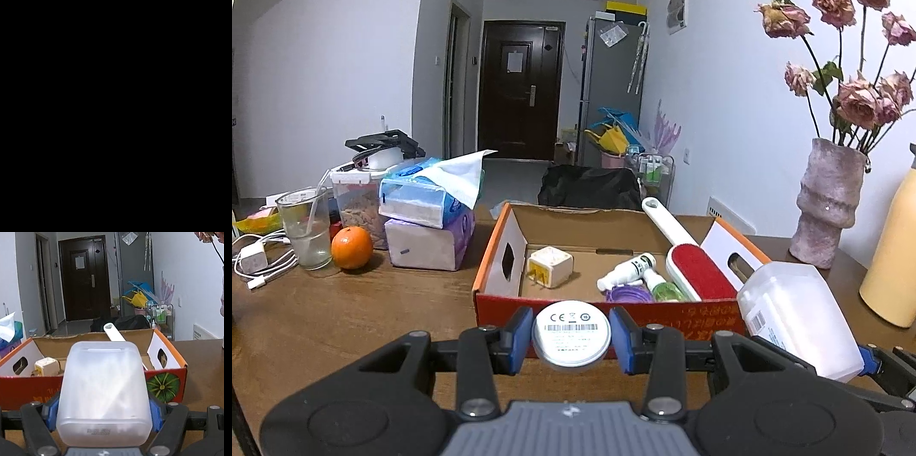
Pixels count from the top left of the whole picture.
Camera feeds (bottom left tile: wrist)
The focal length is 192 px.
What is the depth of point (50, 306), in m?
3.86
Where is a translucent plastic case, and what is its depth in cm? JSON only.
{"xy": [104, 395], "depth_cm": 11.3}
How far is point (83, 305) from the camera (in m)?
4.72
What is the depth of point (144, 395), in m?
0.12
